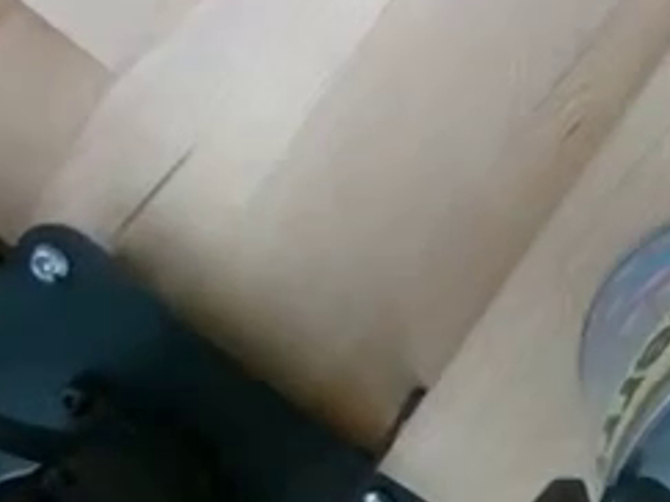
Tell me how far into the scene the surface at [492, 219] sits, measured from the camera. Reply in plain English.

That's 24 centimeters.

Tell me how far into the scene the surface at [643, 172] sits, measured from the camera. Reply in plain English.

That's 18 centimeters.

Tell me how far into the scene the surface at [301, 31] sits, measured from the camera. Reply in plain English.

That's 24 centimeters.

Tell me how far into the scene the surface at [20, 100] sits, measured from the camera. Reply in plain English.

That's 26 centimeters.

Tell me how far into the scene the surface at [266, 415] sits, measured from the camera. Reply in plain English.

That's 23 centimeters.

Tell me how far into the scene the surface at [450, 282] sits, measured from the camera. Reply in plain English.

That's 24 centimeters.

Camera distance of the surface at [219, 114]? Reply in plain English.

Roughly 25 centimeters.

